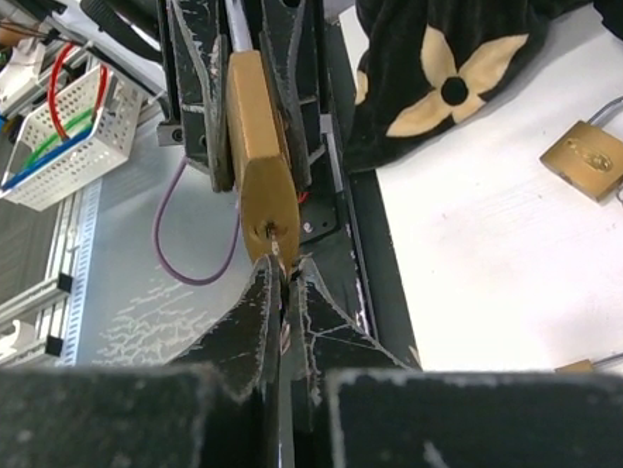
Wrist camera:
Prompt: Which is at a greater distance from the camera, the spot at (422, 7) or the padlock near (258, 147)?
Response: the spot at (422, 7)

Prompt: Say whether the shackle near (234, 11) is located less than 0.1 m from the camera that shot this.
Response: nope

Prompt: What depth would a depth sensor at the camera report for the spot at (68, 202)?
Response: 1.008 m

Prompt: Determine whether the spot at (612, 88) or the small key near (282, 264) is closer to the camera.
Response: the small key near (282, 264)

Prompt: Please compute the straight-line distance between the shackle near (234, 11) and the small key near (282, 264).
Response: 0.098 m

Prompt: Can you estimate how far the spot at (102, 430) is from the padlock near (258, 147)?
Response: 0.107 m

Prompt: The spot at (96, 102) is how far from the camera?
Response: 1.038 m

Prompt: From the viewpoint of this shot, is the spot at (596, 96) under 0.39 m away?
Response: nope

